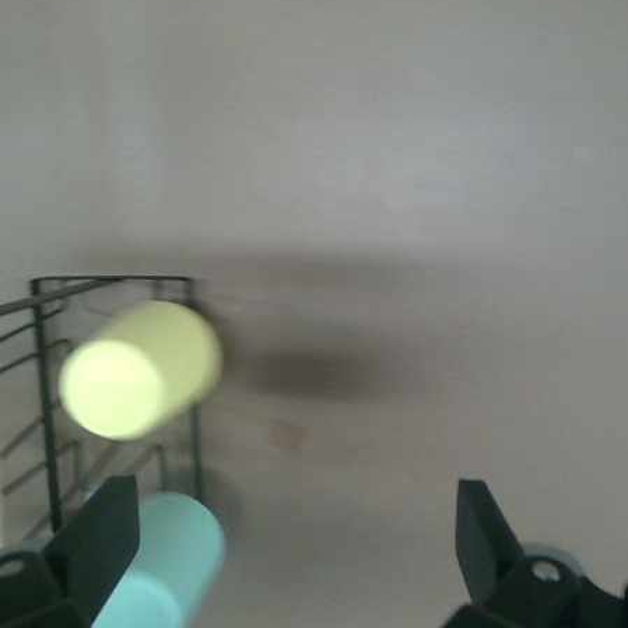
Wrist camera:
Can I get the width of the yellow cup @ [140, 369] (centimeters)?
6.8 centimeters
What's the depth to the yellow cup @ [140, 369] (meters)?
0.304 meters
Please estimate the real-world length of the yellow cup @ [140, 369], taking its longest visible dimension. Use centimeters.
10.7 centimeters
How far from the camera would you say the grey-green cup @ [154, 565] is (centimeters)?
33.3 centimeters
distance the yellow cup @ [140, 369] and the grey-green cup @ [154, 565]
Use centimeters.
12.9 centimeters
